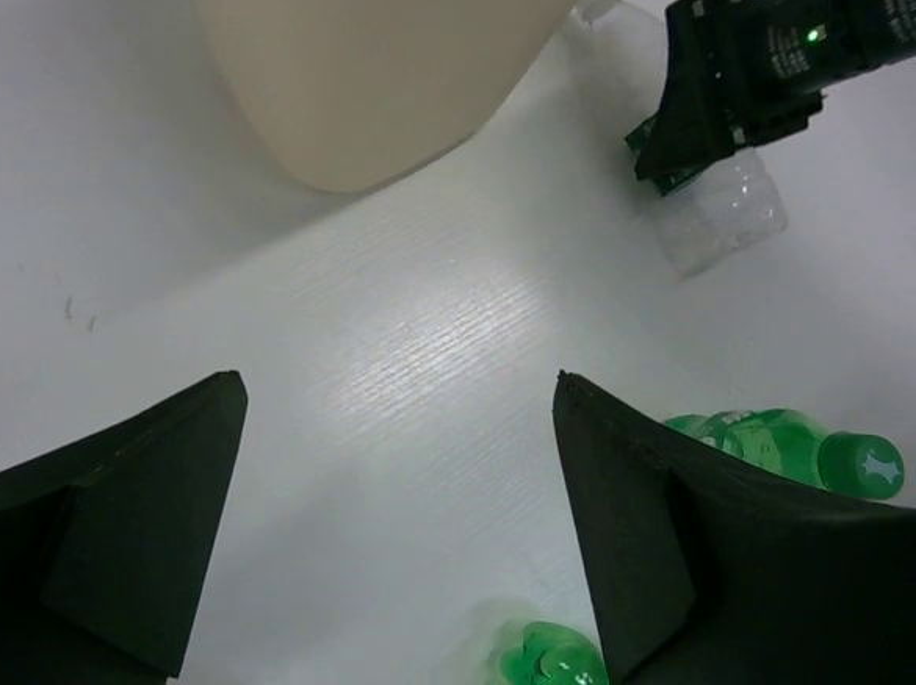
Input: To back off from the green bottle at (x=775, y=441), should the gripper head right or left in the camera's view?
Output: left
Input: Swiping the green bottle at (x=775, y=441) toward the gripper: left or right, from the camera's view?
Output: left
